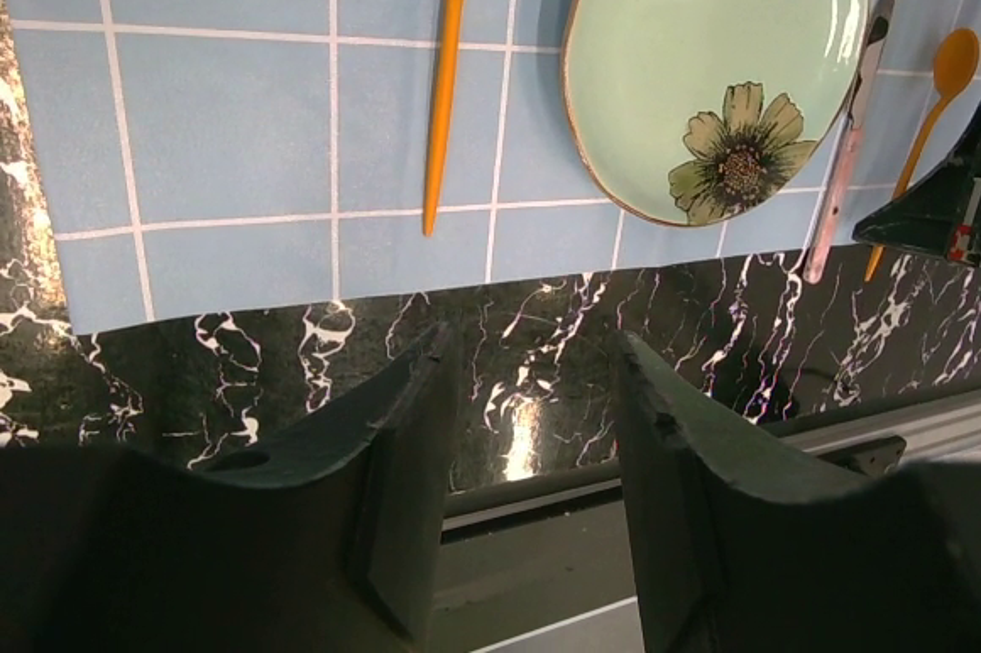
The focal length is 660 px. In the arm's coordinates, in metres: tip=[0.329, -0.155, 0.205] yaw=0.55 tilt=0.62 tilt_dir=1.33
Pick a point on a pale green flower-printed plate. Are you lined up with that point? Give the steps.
Pale green flower-printed plate: at (716, 34)
Spot straight below the gripper: (350, 131)
Error right in the picture ≈ 0.198 m
Error up in the picture ≈ 0.037 m
Picture right, in the arm's axes = (cos(yaw), sin(yaw)) = (cos(0.55), sin(0.55)) = (0.853, 0.523)
Picture up, in the arm's axes = (-sin(yaw), cos(yaw)) = (-0.523, 0.853)
Move = error right × picture right + error up × picture up = 0.198 × (0.853, 0.523) + 0.037 × (-0.523, 0.853) = (0.150, 0.135) m
New position = tip + move = (0.329, -0.155) + (0.150, 0.135) = (0.479, -0.020) m
Distance to move = √(0.150² + 0.135²) = 0.202 m
Lined up (within 0.02 m)? 0.202 ≥ 0.02, so no
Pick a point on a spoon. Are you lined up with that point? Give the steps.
Spoon: at (956, 61)
Spot straight below the gripper: (350, 131)
Error right in the picture ≈ 0.414 m
Error up in the picture ≈ 0.011 m
Picture right, in the arm's axes = (cos(yaw), sin(yaw)) = (cos(0.55), sin(0.55)) = (0.853, 0.523)
Picture up, in the arm's axes = (-sin(yaw), cos(yaw)) = (-0.523, 0.853)
Move = error right × picture right + error up × picture up = 0.414 × (0.853, 0.523) + 0.011 × (-0.523, 0.853) = (0.347, 0.226) m
New position = tip + move = (0.329, -0.155) + (0.347, 0.226) = (0.676, 0.071) m
Distance to move = √(0.347² + 0.226²) = 0.414 m
Lined up (within 0.02 m)? 0.414 ≥ 0.02, so no
